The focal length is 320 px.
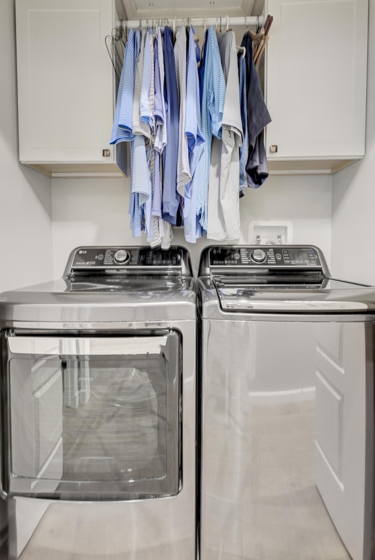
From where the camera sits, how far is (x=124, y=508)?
3.27 ft

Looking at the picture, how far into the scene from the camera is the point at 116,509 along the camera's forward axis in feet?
3.28

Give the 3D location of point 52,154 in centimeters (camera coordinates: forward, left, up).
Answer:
(144, 61, 57)

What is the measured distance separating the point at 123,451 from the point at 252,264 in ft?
3.21

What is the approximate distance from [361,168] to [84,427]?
5.08 feet

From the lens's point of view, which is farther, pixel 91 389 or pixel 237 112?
pixel 237 112

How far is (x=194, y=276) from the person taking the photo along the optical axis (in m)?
1.78

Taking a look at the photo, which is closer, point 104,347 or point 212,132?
point 104,347

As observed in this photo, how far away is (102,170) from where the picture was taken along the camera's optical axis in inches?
65.2

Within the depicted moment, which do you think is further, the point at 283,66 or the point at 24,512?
the point at 283,66

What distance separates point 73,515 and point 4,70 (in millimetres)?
1709

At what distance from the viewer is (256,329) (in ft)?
3.20

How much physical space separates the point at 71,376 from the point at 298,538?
0.88 metres

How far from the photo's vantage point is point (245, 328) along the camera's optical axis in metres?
0.97

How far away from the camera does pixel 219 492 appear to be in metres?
1.00

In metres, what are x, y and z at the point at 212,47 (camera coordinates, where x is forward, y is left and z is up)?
(1.35, -0.11, 0.99)

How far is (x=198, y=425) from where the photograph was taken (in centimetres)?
102

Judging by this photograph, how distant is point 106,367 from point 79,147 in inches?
39.4

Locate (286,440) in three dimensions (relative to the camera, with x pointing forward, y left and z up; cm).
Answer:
(99, -31, -50)

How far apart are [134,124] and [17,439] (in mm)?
1211

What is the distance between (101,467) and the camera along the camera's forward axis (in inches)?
40.1
